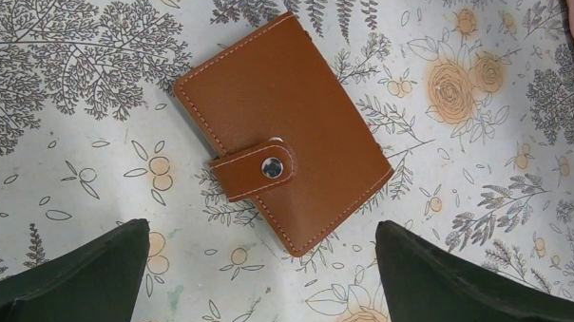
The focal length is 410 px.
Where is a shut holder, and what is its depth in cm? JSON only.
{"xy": [283, 116], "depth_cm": 20.4}
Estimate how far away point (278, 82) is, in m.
0.205
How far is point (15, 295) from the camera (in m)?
0.079
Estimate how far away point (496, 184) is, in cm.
27.8
